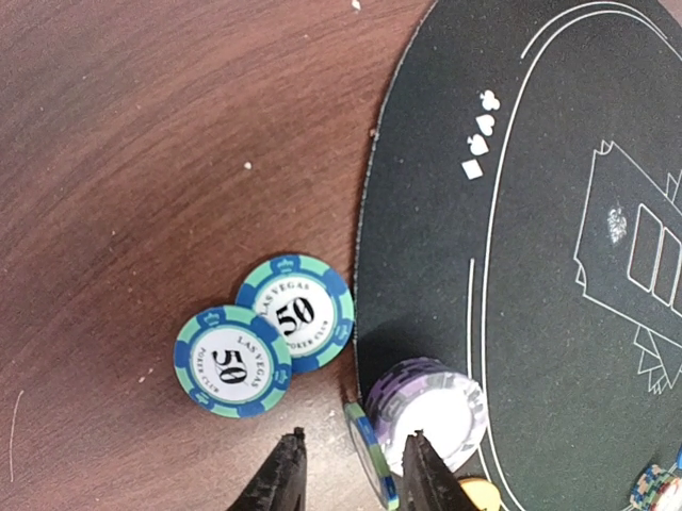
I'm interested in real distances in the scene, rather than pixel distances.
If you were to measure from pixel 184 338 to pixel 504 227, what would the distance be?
12.5cm

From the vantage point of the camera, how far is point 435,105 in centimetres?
12.5

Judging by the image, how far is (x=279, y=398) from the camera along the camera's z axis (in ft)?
0.37

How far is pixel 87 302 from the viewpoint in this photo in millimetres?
101

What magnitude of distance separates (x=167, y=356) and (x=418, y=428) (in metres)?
0.09

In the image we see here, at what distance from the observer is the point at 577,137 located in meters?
0.14

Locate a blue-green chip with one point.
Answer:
[372, 456]

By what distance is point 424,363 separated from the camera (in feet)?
0.40

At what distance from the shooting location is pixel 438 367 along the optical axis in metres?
0.11

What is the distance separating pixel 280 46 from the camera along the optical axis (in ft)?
0.36

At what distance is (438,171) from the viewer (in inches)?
4.97

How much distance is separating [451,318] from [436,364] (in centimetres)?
1.9

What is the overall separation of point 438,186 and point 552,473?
0.17m

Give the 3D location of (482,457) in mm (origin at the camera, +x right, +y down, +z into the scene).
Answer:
(60, 88, 141)

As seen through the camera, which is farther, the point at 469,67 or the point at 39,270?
the point at 469,67

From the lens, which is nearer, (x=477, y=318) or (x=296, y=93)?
(x=296, y=93)

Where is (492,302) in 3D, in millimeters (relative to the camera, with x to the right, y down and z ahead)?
(57, 15, 135)

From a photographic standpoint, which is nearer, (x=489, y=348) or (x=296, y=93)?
(x=296, y=93)
